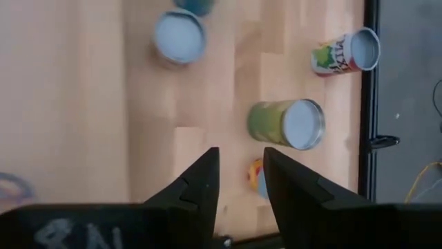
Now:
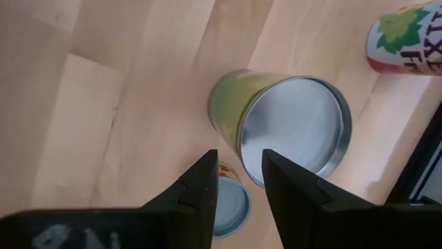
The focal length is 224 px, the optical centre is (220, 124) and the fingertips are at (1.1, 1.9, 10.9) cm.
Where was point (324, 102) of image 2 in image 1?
[309, 108]
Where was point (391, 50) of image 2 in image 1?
[324, 67]
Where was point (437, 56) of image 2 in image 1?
[344, 66]
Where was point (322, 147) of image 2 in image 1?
[313, 130]
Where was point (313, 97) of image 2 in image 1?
[304, 108]
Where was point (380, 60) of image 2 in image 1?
[322, 72]
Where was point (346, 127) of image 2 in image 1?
[322, 116]
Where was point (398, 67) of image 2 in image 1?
[331, 73]
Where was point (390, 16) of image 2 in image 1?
[317, 51]
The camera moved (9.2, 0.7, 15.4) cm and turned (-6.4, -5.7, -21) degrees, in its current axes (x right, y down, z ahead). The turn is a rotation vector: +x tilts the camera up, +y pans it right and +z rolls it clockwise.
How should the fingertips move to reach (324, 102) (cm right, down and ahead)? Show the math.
Same point in image 1: (309, 108)
Lens distortion: small, but there's too little parallax to triangulate reliably
Depth: about 12.3 cm
Right of the camera = (x - centre x) * depth / focal length = (324 - 220) * 12.3 / 224 = 5.7 cm
Down from the camera = (y - centre y) * depth / focal length = (102 - 124) * 12.3 / 224 = -1.2 cm
Offset = (right, down, depth) - fingertips = (5.7, -1.2, 12.3) - (1.1, 1.9, 10.9) = (4.6, -3.1, 1.4) cm
If I closed now, would that point be between the fingertips? no
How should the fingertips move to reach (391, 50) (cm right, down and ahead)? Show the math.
Same point in image 1: (324, 67)
Lens distortion: small, but there's too little parallax to triangulate reliably
Depth: about 19.9 cm
Right of the camera: about 15.4 cm
Down from the camera: about -6.6 cm
Offset = (right, down, depth) - fingertips = (15.4, -6.6, 19.9) - (1.1, 1.9, 10.9) = (14.3, -8.5, 9.0) cm
If I closed now, would that point be between the fingertips? no
